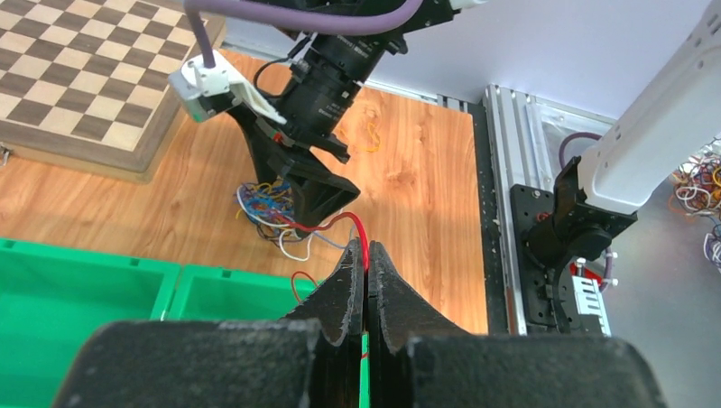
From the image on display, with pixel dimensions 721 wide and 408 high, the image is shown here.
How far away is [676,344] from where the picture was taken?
19.23 inches

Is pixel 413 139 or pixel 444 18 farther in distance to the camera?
pixel 413 139

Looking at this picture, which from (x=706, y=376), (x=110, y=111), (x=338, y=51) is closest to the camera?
(x=338, y=51)

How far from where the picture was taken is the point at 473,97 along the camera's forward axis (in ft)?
2.301

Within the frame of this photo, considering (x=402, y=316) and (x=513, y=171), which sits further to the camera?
(x=513, y=171)

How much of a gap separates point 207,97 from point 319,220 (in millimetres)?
157

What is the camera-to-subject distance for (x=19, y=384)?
319 mm

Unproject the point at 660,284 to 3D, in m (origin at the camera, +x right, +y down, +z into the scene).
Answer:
(0.421, 0.114, 0.532)

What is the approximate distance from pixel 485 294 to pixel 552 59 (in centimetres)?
40.8

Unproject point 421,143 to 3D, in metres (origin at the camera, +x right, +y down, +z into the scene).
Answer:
(0.089, -0.087, 0.566)

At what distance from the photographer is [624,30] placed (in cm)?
56.9

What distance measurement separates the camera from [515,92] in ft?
2.229

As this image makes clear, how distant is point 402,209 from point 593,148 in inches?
8.79

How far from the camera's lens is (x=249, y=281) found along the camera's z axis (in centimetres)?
32.9

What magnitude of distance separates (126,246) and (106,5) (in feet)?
1.129

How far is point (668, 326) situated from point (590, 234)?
239mm

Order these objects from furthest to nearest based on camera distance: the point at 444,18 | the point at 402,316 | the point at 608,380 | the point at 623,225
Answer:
the point at 623,225 > the point at 444,18 > the point at 402,316 > the point at 608,380

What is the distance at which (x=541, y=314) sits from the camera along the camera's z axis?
45.9 cm

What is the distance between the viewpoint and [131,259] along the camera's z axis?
1.033 feet

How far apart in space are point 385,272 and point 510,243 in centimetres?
44.9

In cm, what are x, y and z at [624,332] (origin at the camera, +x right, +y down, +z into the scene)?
(33.4, 16.3, 48.0)

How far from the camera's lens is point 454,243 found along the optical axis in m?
0.493

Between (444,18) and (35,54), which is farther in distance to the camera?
(35,54)
